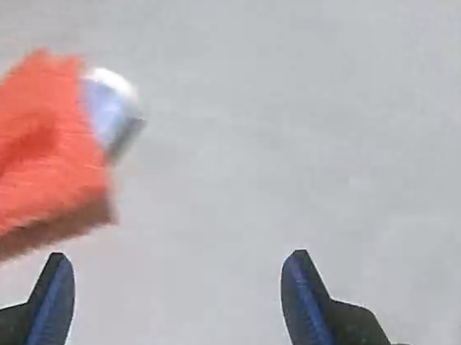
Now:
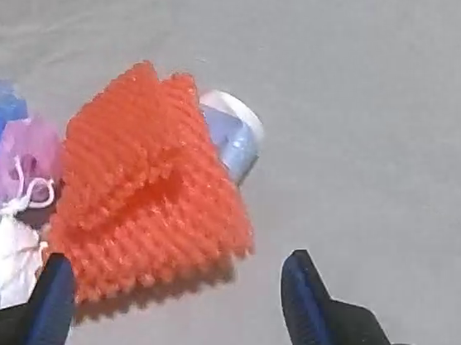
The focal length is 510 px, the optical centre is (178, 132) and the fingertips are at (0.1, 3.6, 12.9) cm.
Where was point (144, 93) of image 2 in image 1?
[37, 73]
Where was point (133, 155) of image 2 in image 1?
[24, 123]
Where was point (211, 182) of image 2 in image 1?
[83, 140]
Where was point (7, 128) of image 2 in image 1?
out of view
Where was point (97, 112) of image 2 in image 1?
out of view
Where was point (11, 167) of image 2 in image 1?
out of view
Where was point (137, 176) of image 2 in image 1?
[26, 139]
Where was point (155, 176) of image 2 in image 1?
[40, 138]
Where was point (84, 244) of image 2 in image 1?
out of view
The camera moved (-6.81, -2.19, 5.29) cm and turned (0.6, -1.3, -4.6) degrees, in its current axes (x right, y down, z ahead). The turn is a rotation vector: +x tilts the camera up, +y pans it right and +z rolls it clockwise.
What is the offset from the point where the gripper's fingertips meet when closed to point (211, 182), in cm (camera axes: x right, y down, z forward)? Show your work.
In image 1: (83, 140)
Lens distortion: small
With the camera's turn undone = (83, 140) rotated by (-0.6, 1.3, 4.6) degrees = (94, 138)
Shift in x = 94 - 211 = -117 px
Pixels from centre = 94 - 178 = -84 px
Depth = (focal length * move right - pixels from centre * move ahead) / shift = (510 * (-6.81) - (-84) * 5.29) / (-117) = (-3473.1 - (-444.36)) / (-117) = -3028.74 / (-117) = 25.9 cm
Right of the camera = (x - centre x) * depth / focal length = (211 - 178) * 25.9 / 510 = 1.7 cm
Down from the camera = (y - centre y) * depth / focal length = (182 - 132) * 25.9 / 510 = 2.5 cm
Offset = (right, down, depth) - fingertips = (1.7, 2.5, 25.9) - (0.1, 3.6, 12.9) = (1.6, -1.1, 13.0) cm
Is that point where the fingertips would close? no
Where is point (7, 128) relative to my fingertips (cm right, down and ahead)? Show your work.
In image 1: out of view, so can't triangulate
Depth by eye ≈ 31.2 cm
Right of the camera ≈ -10.9 cm
Down from the camera ≈ -0.3 cm
Offset = (right, down, depth) - fingertips = (-10.9, -0.3, 31.2) - (0.1, 3.6, 12.9) = (-11.0, -3.9, 18.3) cm
Is that point where the fingertips would close? no
